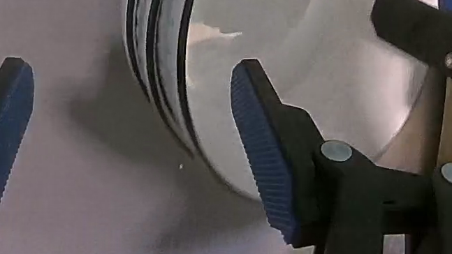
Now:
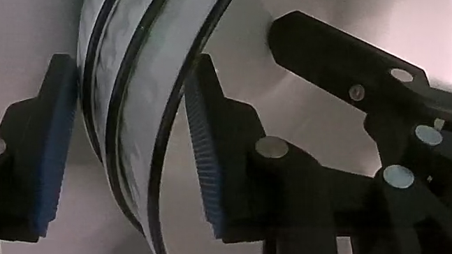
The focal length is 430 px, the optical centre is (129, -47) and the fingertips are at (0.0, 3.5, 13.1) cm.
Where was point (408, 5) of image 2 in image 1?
out of view
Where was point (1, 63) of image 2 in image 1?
[46, 49]
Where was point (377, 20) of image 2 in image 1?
out of view
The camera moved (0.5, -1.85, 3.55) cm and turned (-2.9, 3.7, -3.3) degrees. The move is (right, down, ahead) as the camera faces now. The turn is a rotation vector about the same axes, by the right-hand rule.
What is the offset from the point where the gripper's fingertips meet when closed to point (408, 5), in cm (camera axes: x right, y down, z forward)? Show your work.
In image 1: out of view, so can't triangulate
Depth ≈ 11.3 cm
Right of the camera ≈ 8.7 cm
Down from the camera ≈ 1.6 cm
Offset = (right, down, depth) - fingertips = (8.7, 1.6, 11.3) - (0.0, 3.5, 13.1) = (8.7, -1.9, -1.8) cm
Would the fingertips close on that exact spot? no
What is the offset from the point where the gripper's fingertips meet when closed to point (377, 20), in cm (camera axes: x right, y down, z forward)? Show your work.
In image 1: out of view, so can't triangulate
Depth ≈ 12.4 cm
Right of the camera ≈ 8.2 cm
Down from the camera ≈ 2.2 cm
Offset = (right, down, depth) - fingertips = (8.2, 2.2, 12.4) - (0.0, 3.5, 13.1) = (8.2, -1.3, -0.7) cm
Would the fingertips close on that exact spot? no
